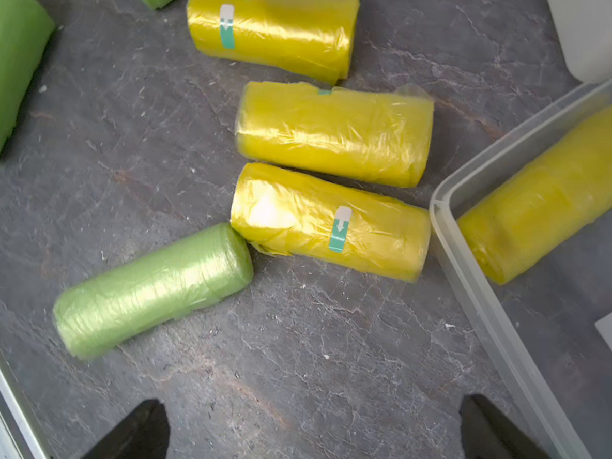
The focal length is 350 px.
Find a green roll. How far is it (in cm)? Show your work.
Location: (181, 278)
Endpoints: (59, 332), (247, 249)
Span in pixels = sqrt((247 - 59)^2 + (332 - 249)^2) = 206 px
Real span ≈ 14.2 cm
Depth = focal length * real span / span in pixels = 350 * 14.2 / 206 = 24.1 cm
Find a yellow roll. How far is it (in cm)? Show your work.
Location: (294, 214)
Endpoints: (233, 200), (427, 249)
Span in pixels = sqrt((427 - 233)^2 + (249 - 200)^2) = 200 px
Real span ≈ 13.6 cm
Depth = focal length * real span / span in pixels = 350 * 13.6 / 200 = 23.8 cm
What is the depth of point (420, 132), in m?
0.231
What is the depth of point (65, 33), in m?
0.339
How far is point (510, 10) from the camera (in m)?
0.290
